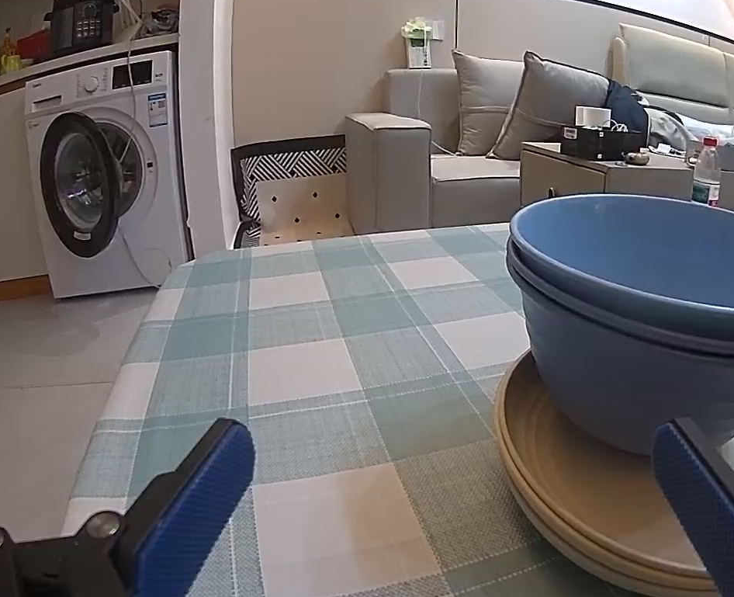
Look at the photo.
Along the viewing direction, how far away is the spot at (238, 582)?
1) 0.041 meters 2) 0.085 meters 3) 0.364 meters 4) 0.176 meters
4
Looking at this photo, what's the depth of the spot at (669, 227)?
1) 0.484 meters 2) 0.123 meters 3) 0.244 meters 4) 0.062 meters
3
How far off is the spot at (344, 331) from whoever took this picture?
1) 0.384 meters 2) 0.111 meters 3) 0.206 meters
1
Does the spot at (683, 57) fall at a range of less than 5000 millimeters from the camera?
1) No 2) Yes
2
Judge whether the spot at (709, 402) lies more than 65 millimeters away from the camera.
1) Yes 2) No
1
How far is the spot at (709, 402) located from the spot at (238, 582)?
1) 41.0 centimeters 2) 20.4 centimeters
2
